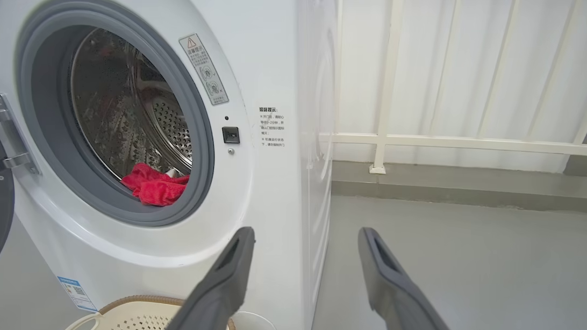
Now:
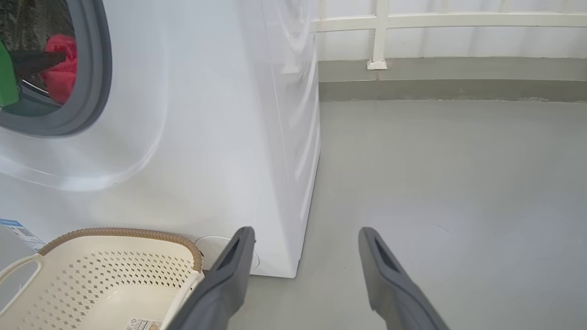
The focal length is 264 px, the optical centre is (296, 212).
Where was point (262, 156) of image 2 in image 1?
[296, 257]
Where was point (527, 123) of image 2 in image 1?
[505, 227]
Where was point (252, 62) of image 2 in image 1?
[299, 206]
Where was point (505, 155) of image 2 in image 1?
[486, 255]
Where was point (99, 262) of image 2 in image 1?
[140, 324]
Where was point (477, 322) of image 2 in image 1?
out of view
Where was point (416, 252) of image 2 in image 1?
out of view
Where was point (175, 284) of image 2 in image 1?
out of view
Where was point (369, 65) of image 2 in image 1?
[370, 170]
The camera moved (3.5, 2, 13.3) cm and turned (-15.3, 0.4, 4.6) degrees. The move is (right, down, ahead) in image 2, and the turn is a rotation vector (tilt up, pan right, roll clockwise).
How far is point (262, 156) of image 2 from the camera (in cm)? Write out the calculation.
Same point in image 1: (296, 257)
Lens distortion: small
With the camera's turn undone = (296, 257) rotated by (15.3, -0.4, -4.6) degrees = (295, 186)
Disparity in x = 295 - 262 = 33 px
Pixels from centre = 295 - 296 = -1 px
Depth = (focal length * move right - pixels from centre * move ahead) / disparity = (264 * 3.5 - (-1) * 13.3) / 33 = (924 - (-13.3)) / 33 = 937.3 / 33 = 28.4 cm
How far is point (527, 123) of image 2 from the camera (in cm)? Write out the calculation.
Same point in image 1: (505, 227)
Lens distortion: too large to triangulate
Estimated depth ~ 79.2 cm
